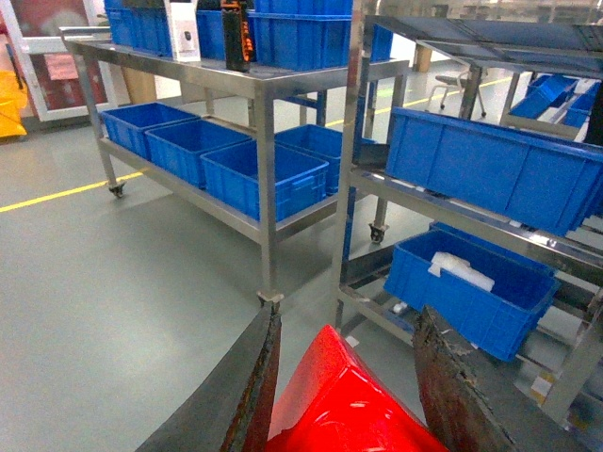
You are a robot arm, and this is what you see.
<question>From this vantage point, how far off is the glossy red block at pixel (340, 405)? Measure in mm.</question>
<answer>80 millimeters.</answer>
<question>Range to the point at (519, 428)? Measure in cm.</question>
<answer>6 centimeters.</answer>
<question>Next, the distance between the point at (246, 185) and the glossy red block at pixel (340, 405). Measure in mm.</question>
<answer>1307 millimeters.</answer>
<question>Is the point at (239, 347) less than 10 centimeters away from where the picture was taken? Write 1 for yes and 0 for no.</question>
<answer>1</answer>
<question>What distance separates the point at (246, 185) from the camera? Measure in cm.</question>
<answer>135 centimeters.</answer>
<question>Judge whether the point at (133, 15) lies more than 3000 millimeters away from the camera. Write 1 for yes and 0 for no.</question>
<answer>0</answer>
